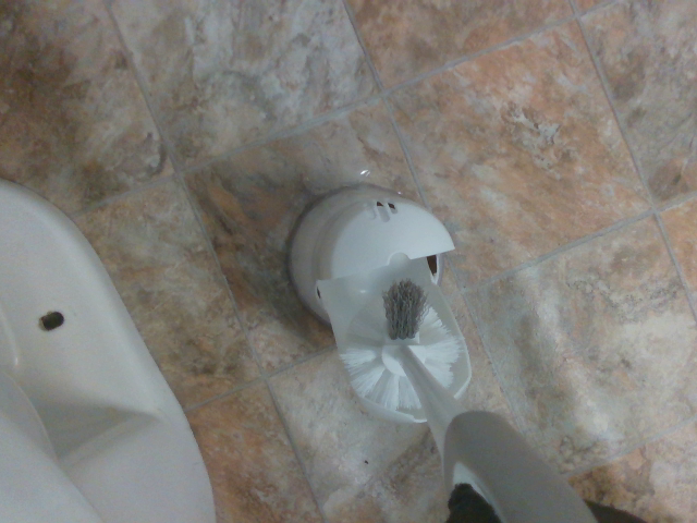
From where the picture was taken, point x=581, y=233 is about 0.625 meters away.
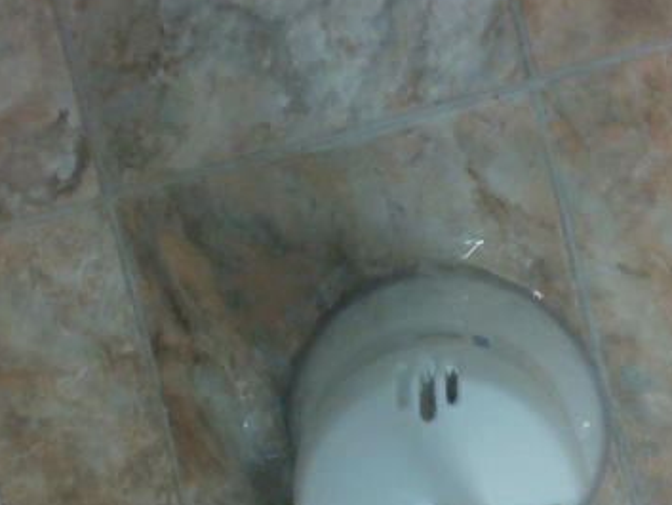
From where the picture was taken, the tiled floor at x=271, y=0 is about 0.525 meters away.
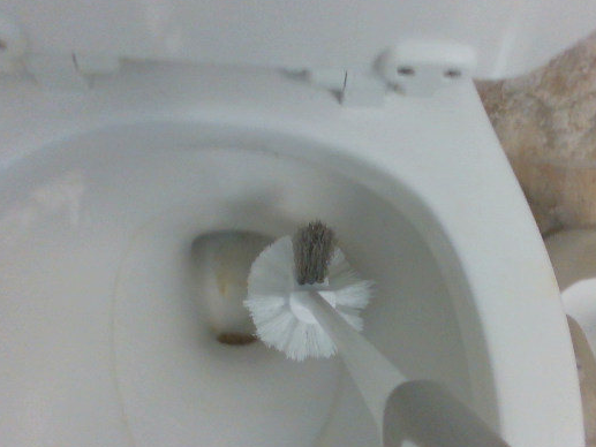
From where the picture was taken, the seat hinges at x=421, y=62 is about 0.279 meters away.
